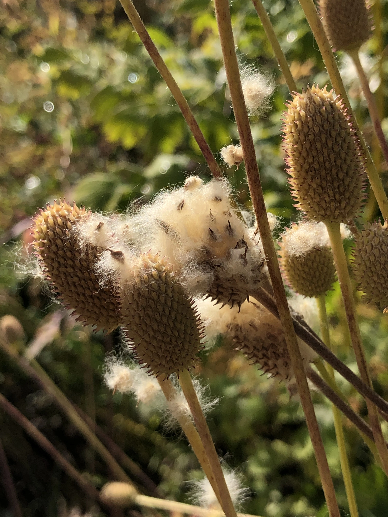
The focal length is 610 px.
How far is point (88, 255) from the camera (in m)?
0.100
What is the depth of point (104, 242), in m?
0.099
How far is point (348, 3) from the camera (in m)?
0.127
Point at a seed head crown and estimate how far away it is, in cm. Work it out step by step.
Pixel: (322, 156)
Endpoints: (309, 87), (335, 222)
Size in pixels = sqrt((335 - 309)**2 + (222 - 87)**2) = 137 px
Real size ~ 2.2 cm
Distance = focal length * real size / size in pixels = 610 * 2.2 / 137 = 9.8 cm
